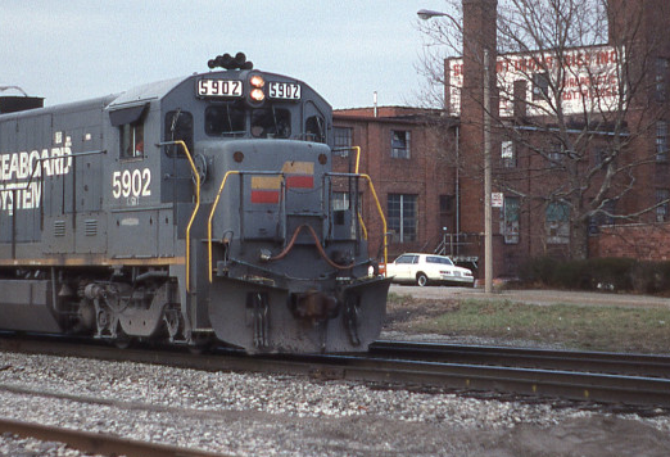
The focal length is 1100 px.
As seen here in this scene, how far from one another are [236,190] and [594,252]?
36156 millimetres

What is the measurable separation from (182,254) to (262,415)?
11.3 ft

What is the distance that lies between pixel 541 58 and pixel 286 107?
19882 millimetres

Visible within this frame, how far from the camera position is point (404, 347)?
15806 millimetres

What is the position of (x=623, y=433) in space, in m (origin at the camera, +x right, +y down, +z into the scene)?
(2.16, 1.53, 8.31)

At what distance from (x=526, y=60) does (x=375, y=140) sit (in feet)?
52.8

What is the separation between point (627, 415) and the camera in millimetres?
9622

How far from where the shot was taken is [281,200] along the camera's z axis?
1325 centimetres

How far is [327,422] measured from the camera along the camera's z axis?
9523mm

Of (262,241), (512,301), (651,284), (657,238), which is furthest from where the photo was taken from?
(657,238)

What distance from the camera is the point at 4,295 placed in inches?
635

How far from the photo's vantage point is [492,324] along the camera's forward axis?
68.9 feet

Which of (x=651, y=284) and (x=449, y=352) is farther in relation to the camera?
(x=651, y=284)

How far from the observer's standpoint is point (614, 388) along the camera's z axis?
1055 cm

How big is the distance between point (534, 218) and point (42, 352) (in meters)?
33.5

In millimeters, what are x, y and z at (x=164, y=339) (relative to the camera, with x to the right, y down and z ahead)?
(-2279, 1482, 14825)

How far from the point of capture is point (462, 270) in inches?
1699

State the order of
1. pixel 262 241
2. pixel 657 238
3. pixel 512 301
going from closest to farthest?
1. pixel 262 241
2. pixel 512 301
3. pixel 657 238

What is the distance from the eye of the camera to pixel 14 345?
54.0ft

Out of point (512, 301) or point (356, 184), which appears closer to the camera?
point (356, 184)

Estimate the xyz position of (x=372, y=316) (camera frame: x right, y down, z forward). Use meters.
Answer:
(0.48, 1.11, 14.00)

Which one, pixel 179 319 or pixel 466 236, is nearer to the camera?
pixel 179 319

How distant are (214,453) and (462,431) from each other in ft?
8.03
